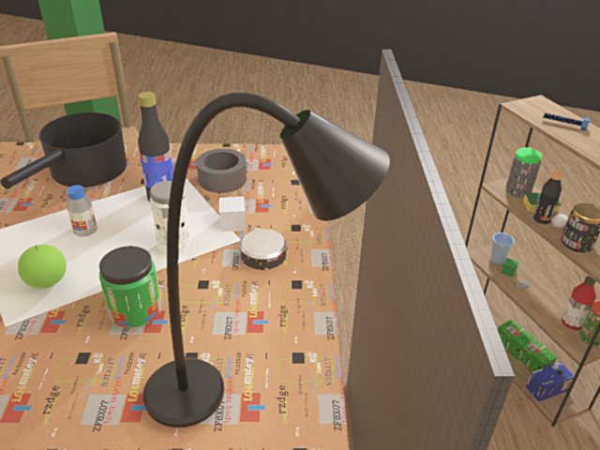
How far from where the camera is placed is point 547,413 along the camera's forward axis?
1909mm

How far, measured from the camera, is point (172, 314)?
0.739 metres

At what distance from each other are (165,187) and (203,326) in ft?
0.854

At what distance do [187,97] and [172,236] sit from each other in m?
3.243

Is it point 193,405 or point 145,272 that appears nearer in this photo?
point 193,405

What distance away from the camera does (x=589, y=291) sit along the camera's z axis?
1734 mm

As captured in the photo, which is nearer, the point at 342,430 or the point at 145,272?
the point at 342,430

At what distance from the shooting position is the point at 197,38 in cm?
443.3

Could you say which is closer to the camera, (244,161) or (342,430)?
(342,430)

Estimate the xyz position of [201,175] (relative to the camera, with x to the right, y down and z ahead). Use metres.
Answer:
(-0.210, -0.105, 1.255)

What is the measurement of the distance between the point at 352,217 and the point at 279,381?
193.3 centimetres

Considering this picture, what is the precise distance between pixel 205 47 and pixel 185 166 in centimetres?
409.1

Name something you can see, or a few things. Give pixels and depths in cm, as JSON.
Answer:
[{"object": "pot", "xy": [79, 160], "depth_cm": 122.5}]

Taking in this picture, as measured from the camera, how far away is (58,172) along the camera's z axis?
1.252 metres

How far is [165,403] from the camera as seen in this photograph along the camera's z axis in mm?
815

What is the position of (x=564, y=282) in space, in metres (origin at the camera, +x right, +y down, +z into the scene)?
(1.091, 0.238, 2.430)

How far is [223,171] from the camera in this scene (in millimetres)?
1240

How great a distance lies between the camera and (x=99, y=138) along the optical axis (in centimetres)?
137.6
